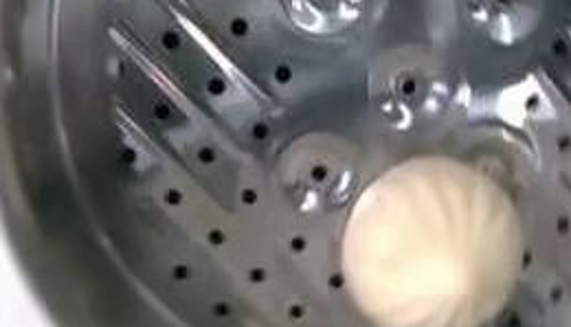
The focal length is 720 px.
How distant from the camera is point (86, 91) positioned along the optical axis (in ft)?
0.952

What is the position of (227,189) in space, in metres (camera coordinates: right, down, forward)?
(-0.024, 0.012, 0.312)

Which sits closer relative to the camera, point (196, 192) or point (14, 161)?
point (14, 161)

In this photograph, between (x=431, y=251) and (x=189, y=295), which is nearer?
(x=431, y=251)

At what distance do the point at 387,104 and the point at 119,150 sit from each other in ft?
0.371

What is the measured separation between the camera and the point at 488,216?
0.284 metres

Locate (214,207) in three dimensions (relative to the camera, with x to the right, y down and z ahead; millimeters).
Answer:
(-30, 20, 312)

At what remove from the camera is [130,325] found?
0.926 feet

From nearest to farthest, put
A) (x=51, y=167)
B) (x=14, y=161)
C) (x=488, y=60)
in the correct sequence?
1. (x=14, y=161)
2. (x=51, y=167)
3. (x=488, y=60)

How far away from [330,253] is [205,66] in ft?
0.315

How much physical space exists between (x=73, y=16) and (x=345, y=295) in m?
0.158

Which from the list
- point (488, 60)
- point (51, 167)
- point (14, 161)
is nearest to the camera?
point (14, 161)

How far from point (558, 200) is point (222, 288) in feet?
0.505

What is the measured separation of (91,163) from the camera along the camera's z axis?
0.296 m

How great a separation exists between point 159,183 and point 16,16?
9.1 centimetres

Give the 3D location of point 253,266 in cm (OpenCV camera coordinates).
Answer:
(-1.4, 4.6, 31.7)

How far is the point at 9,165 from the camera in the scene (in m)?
0.242

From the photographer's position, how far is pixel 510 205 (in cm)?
29.5

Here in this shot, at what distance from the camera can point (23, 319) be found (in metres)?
0.470

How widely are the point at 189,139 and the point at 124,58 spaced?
0.041m

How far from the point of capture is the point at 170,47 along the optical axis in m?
0.299

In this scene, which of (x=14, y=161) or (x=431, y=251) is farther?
(x=431, y=251)

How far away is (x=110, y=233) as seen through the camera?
0.302 meters
